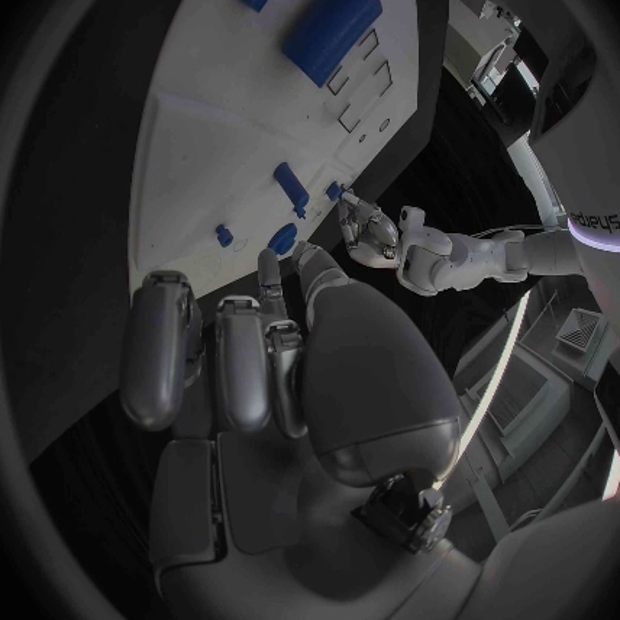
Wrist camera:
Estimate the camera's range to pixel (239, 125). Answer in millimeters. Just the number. 97
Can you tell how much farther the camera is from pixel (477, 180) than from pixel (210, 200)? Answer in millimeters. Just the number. 826
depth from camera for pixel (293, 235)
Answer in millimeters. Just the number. 320
